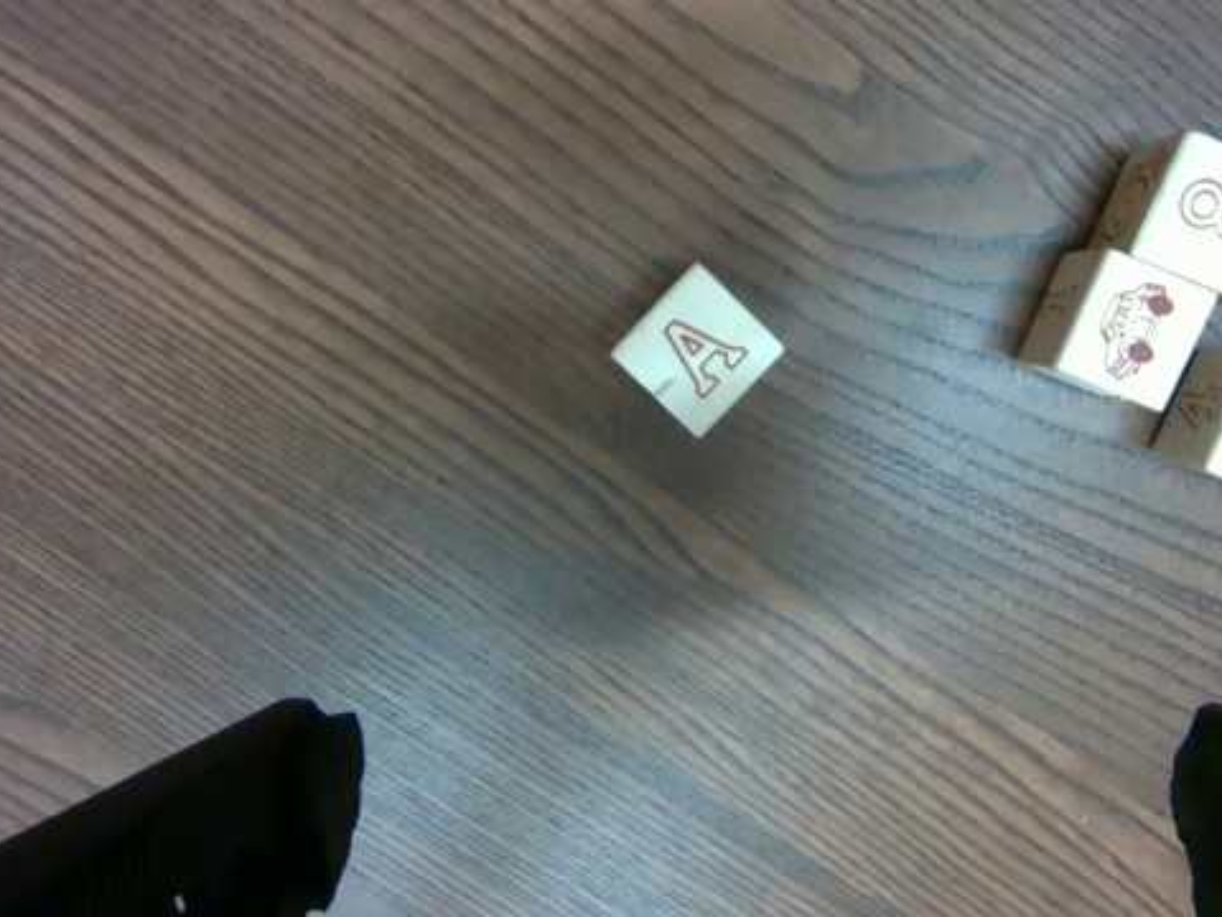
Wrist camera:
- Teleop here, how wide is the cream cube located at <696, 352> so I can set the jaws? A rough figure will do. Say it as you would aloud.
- Twenty-nine millimetres
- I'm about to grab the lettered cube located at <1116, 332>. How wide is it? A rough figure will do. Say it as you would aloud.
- Thirty-seven millimetres
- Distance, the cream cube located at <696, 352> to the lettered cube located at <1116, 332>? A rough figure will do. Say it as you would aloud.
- Ninety-eight millimetres
